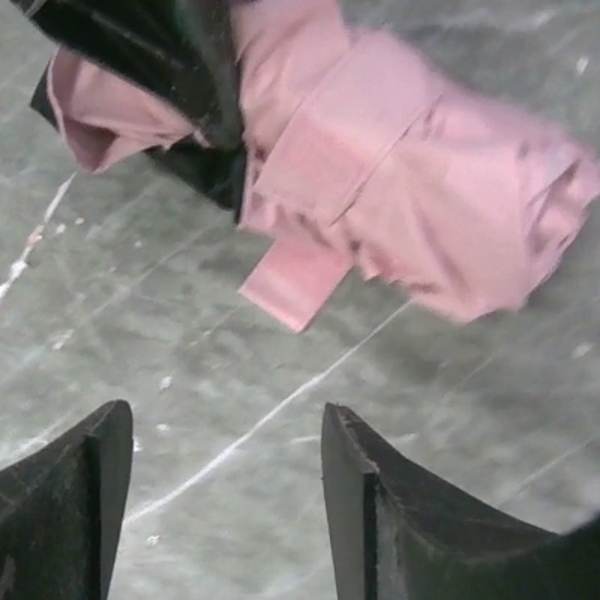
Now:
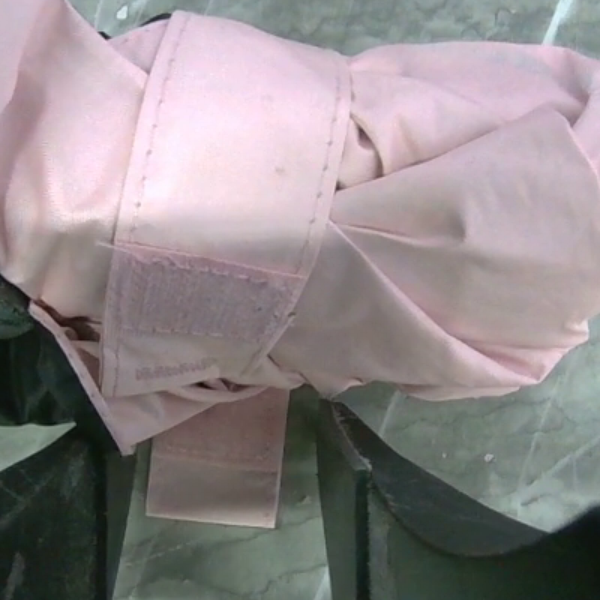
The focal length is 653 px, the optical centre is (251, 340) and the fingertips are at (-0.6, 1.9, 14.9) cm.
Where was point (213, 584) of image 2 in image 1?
[253, 349]
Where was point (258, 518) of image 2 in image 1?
[294, 323]
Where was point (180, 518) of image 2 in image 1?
[255, 302]
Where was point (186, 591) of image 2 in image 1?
[237, 345]
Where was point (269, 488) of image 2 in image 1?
[308, 313]
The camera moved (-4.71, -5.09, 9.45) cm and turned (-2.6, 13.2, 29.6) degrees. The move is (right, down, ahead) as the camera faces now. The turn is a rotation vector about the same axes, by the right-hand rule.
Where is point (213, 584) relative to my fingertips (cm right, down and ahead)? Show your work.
Same point in image 1: (253, 349)
Lens distortion: small
Corrected for the turn = (253, 349) rotated by (2.6, -13.2, -29.6) degrees = (103, 357)
Disparity in y = 357 - 584 = -227 px
Pixels from centre = 357 - 340 = 17 px
Depth = (focal length * move down - pixels from centre * move ahead) / disparity = (653 * (-5.09) - 17 * 9.45) / (-227) = (-3323.77 - 160.65) / (-227) = -3484.42 / (-227) = 15.3 cm
Right of the camera = (x - centre x) * depth / focal length = (213 - 251) * 15.3 / 653 = -0.9 cm
Down from the camera = (y - centre y) * depth / focal length = (584 - 340) * 15.3 / 653 = 5.7 cm
From the fingertips = (right, down, depth) - fingertips = (-0.9, 5.7, 15.3) - (-0.6, 1.9, 14.9) = (-0.3, 3.8, 0.4) cm
Between the fingers? no
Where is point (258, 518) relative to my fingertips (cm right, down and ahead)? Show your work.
Same point in image 1: (294, 323)
Lens distortion: small
Corrected for the turn = (294, 323) rotated by (2.6, -13.2, -29.6) degrees = (127, 313)
Disparity in y = 313 - 518 = -205 px
Pixels from centre = 313 - 340 = -27 px
Depth = (focal length * move down - pixels from centre * move ahead) / disparity = (653 * (-5.09) - (-27) * 9.45) / (-205) = (-3323.77 - (-255.15)) / (-205) = -3068.62 / (-205) = 15.0 cm
Right of the camera = (x - centre x) * depth / focal length = (258 - 251) * 15.0 / 653 = 0.2 cm
Down from the camera = (y - centre y) * depth / focal length = (518 - 340) * 15.0 / 653 = 4.1 cm
From the fingertips = (right, down, depth) - fingertips = (0.2, 4.1, 15.0) - (-0.6, 1.9, 14.9) = (0.8, 2.2, 0.1) cm
Between the fingers? maybe
